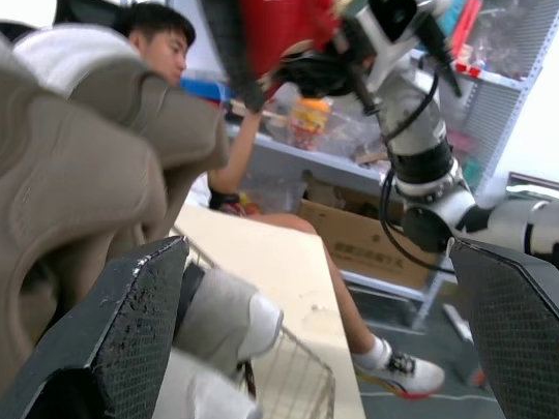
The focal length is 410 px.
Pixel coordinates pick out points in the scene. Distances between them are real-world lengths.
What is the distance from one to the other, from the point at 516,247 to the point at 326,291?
1.076 feet

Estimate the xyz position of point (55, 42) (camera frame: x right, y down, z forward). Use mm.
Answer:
(-101, -75, 183)

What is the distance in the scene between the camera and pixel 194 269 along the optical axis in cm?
23.4

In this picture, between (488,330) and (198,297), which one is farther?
(198,297)

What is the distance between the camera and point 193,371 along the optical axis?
142 mm

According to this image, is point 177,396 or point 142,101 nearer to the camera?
point 177,396

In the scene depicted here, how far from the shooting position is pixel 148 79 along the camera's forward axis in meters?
0.184

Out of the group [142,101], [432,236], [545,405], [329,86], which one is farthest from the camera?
[432,236]

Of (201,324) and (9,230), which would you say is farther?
(201,324)

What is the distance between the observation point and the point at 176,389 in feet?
0.430

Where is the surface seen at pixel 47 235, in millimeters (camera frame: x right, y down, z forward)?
(-61, 7, 106)

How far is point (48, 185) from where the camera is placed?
10.6 centimetres

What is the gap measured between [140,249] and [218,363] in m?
0.153

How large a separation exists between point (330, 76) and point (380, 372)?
941 millimetres

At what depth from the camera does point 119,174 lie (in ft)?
0.396

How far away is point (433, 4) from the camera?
261 millimetres

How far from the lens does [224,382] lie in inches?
5.82

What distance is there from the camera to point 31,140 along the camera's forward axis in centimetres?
10.9

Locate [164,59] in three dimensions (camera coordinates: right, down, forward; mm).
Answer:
(-299, -388, 1059)

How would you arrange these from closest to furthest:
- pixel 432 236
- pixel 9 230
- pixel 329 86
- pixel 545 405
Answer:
pixel 545 405 → pixel 9 230 → pixel 329 86 → pixel 432 236

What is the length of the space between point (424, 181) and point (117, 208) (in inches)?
14.19

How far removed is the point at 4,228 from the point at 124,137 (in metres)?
0.046

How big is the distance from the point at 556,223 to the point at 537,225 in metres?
0.015
